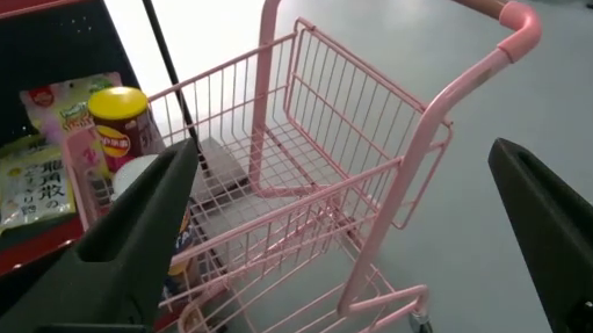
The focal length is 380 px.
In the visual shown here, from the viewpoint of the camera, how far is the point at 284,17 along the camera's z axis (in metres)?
2.311

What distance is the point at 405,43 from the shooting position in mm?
2097

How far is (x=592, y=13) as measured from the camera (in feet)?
7.274

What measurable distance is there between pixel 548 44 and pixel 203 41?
6.052 feet

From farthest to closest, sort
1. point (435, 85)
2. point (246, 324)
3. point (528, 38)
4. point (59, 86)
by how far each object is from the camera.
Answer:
point (435, 85) → point (246, 324) → point (59, 86) → point (528, 38)

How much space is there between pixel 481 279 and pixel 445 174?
15.09 inches

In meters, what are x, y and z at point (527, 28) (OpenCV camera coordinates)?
(0.235, -0.141, 0.378)

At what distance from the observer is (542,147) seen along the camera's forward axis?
1468 millimetres

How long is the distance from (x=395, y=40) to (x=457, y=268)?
4.708 ft

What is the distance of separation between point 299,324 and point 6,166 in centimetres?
74.9

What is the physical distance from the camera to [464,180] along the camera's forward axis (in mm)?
1307

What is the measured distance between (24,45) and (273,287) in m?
0.797

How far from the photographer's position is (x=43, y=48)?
785 mm

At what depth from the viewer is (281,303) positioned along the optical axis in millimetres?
1035

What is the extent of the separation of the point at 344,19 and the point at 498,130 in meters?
1.189

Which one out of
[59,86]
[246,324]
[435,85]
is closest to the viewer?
[59,86]

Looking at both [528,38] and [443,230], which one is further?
[443,230]

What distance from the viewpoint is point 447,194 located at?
1.268 metres

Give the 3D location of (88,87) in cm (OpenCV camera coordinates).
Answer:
(-37.1, -14.1, 69.3)

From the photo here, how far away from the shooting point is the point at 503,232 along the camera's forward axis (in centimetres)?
117.5

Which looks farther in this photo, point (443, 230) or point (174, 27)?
point (174, 27)

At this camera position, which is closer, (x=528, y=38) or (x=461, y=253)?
(x=528, y=38)

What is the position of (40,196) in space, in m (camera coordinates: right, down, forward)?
(-0.480, 0.057, 0.731)
